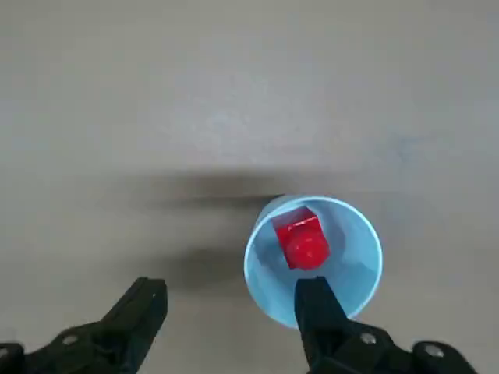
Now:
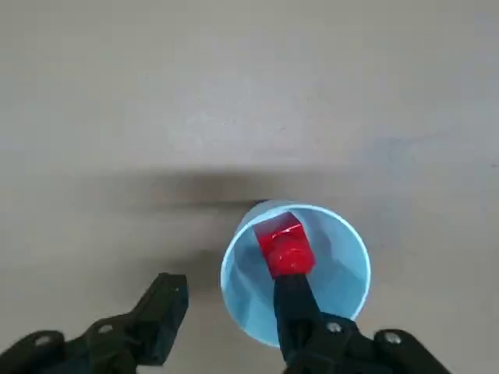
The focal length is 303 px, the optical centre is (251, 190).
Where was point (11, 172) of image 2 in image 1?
[41, 172]
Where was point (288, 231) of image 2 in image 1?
[303, 223]
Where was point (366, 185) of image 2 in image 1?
[375, 182]
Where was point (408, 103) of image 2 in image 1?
[416, 103]
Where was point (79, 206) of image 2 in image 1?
[104, 203]
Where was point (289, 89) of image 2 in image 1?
[301, 91]
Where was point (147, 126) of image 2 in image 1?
[167, 127]
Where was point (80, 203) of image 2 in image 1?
[104, 200]
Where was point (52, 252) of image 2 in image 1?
[79, 246]
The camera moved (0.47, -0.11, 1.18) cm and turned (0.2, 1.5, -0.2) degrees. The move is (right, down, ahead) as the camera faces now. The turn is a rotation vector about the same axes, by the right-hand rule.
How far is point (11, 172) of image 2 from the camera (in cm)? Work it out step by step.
Match in image 1: (41, 172)
Lens distortion: small
With the camera's turn undone = (41, 172) rotated by (-0.2, -1.5, 0.2) degrees = (29, 172)
Parallax in x = 29 − 11 = 18 px
Pixels from centre = 29 − 251 = -222 px
Depth = (focal length × move right − pixels from centre × move ahead) / parallax = (303 × 0.47 − (-222) × 1.18) / 18 = (142.41 − (-261.96)) / 18 = 404.37 / 18 = 22.5 cm
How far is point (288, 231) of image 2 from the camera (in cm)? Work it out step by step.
Match in image 1: (303, 223)
Lens distortion: small
With the camera's turn undone = (303, 223) rotated by (-0.2, -1.5, 0.2) degrees = (295, 224)
Parallax in x = 295 − 288 = 7 px, too small to triangulate
Estimated depth ≈ 19.0 cm
